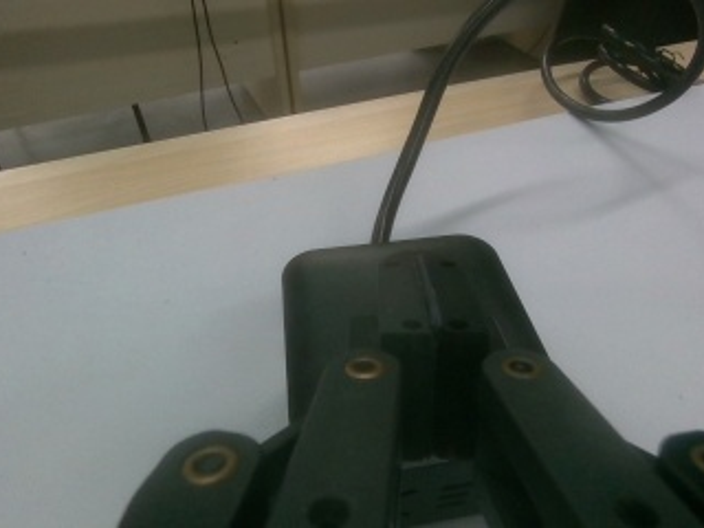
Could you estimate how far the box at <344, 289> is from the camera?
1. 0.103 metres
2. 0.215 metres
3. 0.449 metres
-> 1. 0.103 metres
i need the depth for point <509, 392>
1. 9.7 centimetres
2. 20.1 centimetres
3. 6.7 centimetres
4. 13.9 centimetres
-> 3. 6.7 centimetres
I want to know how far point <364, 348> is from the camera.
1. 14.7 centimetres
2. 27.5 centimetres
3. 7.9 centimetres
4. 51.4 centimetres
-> 3. 7.9 centimetres
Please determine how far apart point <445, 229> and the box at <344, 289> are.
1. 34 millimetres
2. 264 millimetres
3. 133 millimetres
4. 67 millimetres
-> 3. 133 millimetres
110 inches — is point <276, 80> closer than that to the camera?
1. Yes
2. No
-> 1. Yes
